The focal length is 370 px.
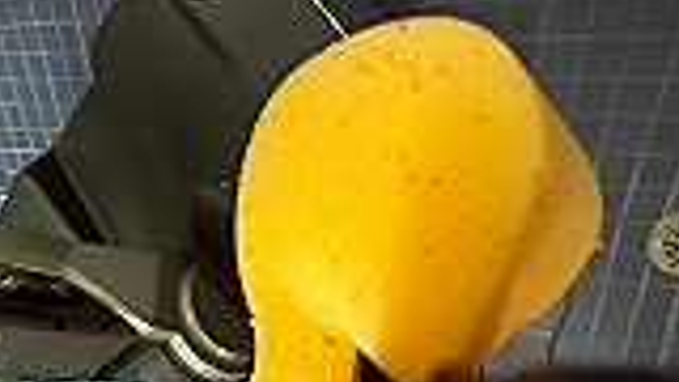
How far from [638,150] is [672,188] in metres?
0.08

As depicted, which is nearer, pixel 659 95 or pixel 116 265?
pixel 116 265

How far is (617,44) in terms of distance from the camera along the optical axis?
1.632ft

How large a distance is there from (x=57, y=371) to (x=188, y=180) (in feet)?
0.66

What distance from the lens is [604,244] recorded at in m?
0.58

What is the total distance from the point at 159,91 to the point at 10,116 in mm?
714

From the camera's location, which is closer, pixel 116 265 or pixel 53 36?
pixel 116 265

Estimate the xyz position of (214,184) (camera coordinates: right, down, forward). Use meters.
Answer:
(-0.127, -0.006, 0.372)

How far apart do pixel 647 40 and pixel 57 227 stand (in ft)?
2.63

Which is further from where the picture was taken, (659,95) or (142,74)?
(659,95)

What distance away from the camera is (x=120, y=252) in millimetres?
315

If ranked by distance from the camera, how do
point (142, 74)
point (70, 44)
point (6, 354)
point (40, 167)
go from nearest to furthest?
point (6, 354)
point (142, 74)
point (40, 167)
point (70, 44)

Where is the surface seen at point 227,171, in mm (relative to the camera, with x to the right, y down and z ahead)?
(-111, -19, 364)

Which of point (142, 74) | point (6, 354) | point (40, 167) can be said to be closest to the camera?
point (6, 354)

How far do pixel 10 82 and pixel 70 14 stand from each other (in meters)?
0.24

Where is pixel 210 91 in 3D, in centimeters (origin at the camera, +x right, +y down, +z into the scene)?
(-12.3, -9.5, 35.0)

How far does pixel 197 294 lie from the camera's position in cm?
32.4

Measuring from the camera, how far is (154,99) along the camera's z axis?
375 mm

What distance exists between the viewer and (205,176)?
1.226ft

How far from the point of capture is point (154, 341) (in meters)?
0.30

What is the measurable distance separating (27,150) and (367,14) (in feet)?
2.92

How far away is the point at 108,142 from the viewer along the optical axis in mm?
450

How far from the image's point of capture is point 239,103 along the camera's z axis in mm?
344
